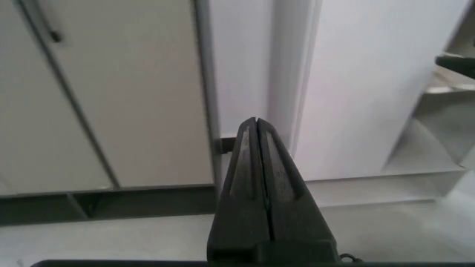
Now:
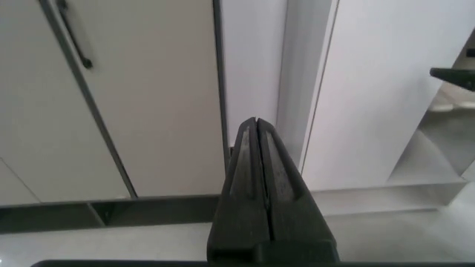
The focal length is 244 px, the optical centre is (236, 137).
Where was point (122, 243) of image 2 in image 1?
[105, 237]
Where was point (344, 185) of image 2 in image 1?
[338, 175]
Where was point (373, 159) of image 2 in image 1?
[368, 147]
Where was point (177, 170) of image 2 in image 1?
[160, 159]
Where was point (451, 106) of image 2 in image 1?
[447, 88]
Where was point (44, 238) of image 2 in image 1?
[23, 232]
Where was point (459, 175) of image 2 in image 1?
[457, 163]
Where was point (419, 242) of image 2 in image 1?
[416, 234]
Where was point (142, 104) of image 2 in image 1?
[119, 85]
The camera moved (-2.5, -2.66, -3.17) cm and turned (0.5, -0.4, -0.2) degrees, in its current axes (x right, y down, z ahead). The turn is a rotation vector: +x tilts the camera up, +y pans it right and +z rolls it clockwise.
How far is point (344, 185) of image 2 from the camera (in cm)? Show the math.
In image 1: (338, 175)
Lens distortion: small
Without the rotation = (338, 175) rotated by (-0.5, 0.4, 0.2) degrees = (340, 178)
Disparity in y = 178 - 185 = -7 px, too small to triangulate
Estimated depth: about 65.4 cm
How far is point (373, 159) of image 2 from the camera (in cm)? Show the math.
In image 1: (368, 147)
Lens distortion: small
Without the rotation = (368, 147) rotated by (-0.5, 0.4, 0.2) degrees = (370, 150)
Disparity in y = 150 - 159 = -9 px, too small to triangulate
Estimated depth: about 59.6 cm
